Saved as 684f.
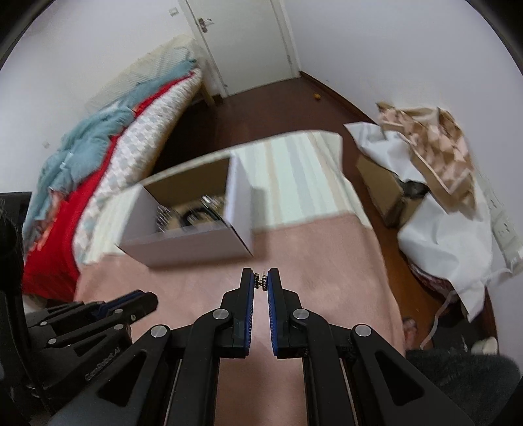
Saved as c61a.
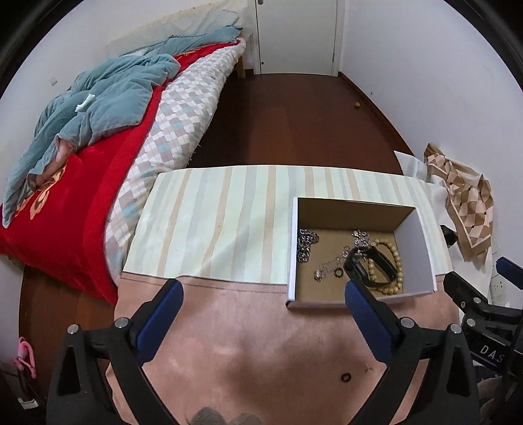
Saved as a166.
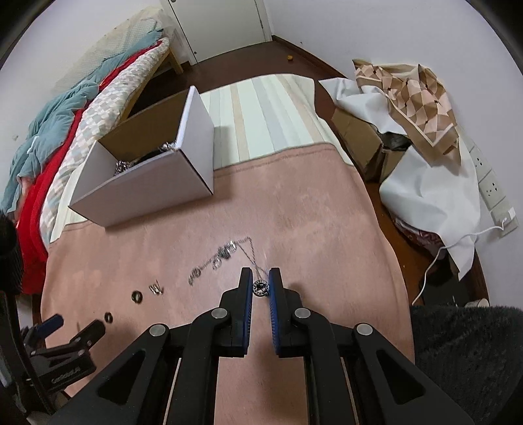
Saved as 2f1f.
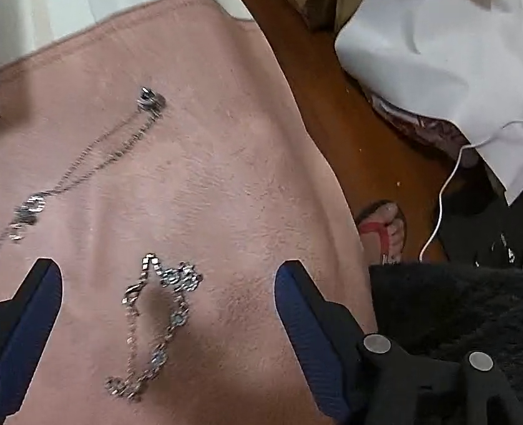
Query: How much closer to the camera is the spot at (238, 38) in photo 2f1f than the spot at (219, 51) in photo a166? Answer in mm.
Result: 1369 millimeters
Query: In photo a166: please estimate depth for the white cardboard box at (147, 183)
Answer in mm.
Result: ~166 millimeters
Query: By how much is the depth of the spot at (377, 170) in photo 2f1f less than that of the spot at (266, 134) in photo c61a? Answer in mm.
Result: 487 millimeters
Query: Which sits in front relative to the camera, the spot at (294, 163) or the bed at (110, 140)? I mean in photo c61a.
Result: The bed at (110, 140)
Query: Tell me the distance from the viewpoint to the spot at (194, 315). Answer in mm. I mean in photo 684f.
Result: ~220 millimeters
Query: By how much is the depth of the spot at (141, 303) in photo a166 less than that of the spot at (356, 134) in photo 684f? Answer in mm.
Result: 564 millimeters
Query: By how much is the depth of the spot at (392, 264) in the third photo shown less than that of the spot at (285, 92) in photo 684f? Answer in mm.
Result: 1485 millimeters
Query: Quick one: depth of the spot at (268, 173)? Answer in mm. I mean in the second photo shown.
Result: ~352 millimeters
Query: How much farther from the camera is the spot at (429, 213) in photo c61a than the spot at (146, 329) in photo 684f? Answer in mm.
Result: 73 millimeters
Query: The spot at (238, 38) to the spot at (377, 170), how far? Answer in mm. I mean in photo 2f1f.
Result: ~488 millimeters
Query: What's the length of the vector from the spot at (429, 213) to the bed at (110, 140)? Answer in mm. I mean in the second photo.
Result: ~769 millimeters
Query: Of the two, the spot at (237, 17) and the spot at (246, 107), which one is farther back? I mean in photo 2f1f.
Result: The spot at (237, 17)
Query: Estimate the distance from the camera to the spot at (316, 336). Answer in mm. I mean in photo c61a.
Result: ~215 millimeters
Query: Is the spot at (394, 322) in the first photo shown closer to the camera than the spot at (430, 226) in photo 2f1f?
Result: Yep
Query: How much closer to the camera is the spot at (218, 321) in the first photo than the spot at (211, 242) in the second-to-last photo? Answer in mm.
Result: 108 millimeters
